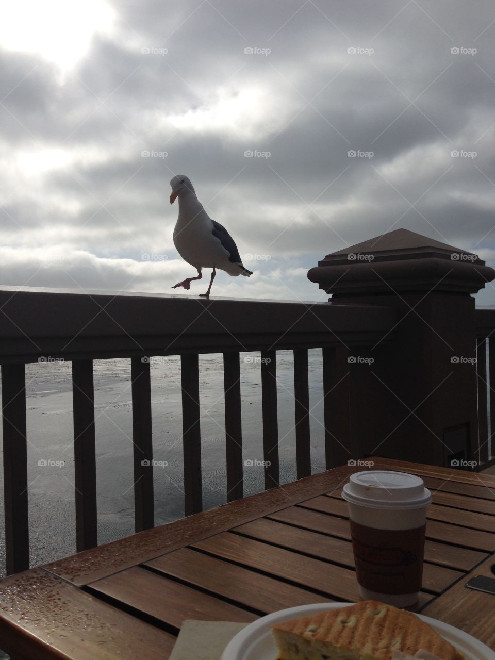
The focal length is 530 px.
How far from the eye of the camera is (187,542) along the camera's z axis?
2.89 feet

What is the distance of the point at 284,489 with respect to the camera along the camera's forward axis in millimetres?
1185

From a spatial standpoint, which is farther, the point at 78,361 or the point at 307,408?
the point at 307,408

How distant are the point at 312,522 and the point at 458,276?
5.09 feet

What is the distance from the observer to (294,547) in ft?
2.81

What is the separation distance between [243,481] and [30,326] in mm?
870

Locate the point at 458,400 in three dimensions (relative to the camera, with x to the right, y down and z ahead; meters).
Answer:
(0.91, 0.30, 2.30)

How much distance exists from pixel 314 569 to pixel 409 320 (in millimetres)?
1564

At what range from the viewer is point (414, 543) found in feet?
2.22

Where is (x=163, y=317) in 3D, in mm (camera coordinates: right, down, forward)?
(-209, -30, 1327)

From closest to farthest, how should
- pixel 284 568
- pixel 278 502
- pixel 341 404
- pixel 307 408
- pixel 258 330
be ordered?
pixel 284 568, pixel 278 502, pixel 258 330, pixel 307 408, pixel 341 404

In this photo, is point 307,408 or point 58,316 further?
point 307,408

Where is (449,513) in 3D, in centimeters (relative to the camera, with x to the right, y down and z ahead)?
(40, 36, 105)

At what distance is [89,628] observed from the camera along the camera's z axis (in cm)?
62

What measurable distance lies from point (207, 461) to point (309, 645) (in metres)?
1.40

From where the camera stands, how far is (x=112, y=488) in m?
1.71

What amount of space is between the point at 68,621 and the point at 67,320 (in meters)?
0.63

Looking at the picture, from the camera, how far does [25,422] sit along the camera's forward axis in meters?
1.15

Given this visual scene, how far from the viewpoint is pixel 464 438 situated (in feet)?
7.83

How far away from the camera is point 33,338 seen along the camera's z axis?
3.52 ft

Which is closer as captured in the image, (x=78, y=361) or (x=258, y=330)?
(x=78, y=361)

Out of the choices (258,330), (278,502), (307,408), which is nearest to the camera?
(278,502)

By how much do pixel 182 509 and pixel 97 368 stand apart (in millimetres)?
643
